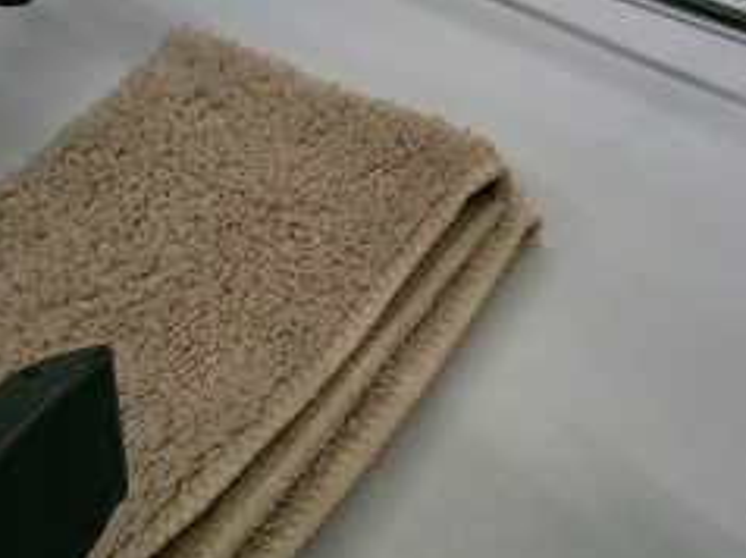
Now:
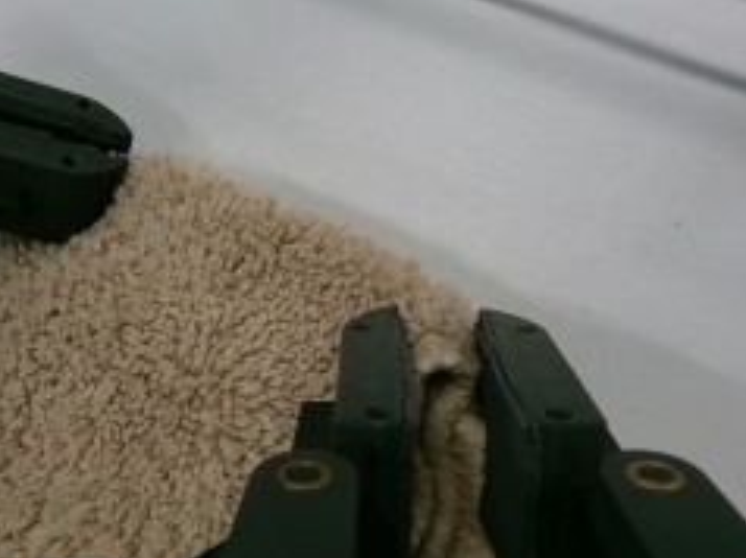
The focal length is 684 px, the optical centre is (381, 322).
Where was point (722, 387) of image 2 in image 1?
[631, 233]
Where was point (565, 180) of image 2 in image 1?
[540, 113]
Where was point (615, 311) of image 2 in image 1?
[566, 189]
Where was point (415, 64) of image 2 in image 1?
[440, 35]
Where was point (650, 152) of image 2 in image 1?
[598, 101]
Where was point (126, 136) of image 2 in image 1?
moved
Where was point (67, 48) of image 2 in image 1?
out of view
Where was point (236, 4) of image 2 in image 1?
out of view
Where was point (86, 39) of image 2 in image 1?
out of view
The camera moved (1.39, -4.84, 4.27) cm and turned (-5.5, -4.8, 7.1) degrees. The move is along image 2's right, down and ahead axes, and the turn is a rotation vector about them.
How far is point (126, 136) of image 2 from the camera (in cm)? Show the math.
Same point in image 1: it moved, so can't triangulate
Depth by eye ≈ 14.8 cm
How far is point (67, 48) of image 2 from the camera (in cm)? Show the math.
Same point in image 1: out of view, so can't triangulate
Depth by eye ≈ 19.9 cm
